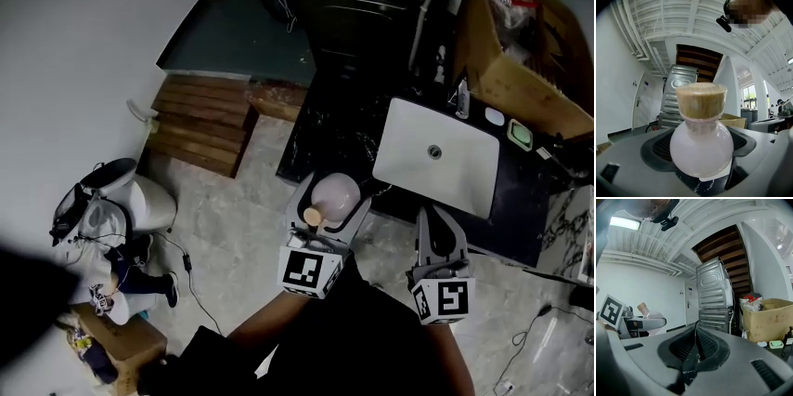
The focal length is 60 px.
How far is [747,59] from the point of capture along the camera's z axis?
1043 mm

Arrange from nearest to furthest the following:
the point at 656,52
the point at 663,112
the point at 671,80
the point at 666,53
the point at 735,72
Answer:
1. the point at 663,112
2. the point at 671,80
3. the point at 735,72
4. the point at 656,52
5. the point at 666,53

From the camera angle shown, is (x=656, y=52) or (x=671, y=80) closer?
(x=671, y=80)

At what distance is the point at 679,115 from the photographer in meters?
0.795

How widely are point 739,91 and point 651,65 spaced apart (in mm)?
3133

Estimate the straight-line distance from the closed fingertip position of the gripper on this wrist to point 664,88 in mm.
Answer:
923

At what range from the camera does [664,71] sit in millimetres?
2184

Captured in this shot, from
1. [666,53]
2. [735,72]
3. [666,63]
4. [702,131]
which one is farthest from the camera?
[666,63]

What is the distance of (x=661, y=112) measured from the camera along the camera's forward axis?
30.72 inches

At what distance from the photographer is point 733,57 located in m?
1.152

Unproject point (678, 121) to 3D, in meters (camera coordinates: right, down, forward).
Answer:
(-0.232, 0.318, 0.775)

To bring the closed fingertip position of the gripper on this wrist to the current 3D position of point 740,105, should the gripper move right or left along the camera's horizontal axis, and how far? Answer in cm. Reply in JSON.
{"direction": "right", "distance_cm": 86.0}

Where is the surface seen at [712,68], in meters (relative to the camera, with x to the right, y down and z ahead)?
(0.543, -0.929, 1.597)

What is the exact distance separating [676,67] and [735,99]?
4.061 feet

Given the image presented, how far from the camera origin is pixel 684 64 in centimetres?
157.4

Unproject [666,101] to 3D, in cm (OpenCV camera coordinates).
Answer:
(-39.6, 4.6, 80.5)

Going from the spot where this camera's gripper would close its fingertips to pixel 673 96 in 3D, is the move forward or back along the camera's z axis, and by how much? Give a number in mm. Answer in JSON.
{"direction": "forward", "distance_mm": 726}

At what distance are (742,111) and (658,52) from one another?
2.565 metres

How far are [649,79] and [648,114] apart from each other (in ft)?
5.042

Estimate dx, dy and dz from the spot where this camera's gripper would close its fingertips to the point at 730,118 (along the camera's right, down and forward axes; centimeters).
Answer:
(66.0, 34.1, 85.4)

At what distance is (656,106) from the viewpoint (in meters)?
2.905

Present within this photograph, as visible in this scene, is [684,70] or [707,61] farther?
[707,61]

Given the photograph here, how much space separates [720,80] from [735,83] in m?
0.655

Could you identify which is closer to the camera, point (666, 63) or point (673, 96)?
point (673, 96)

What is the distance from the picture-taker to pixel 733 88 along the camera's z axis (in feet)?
3.451

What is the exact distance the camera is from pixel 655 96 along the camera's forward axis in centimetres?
282.9

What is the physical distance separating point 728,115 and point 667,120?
1.090 meters
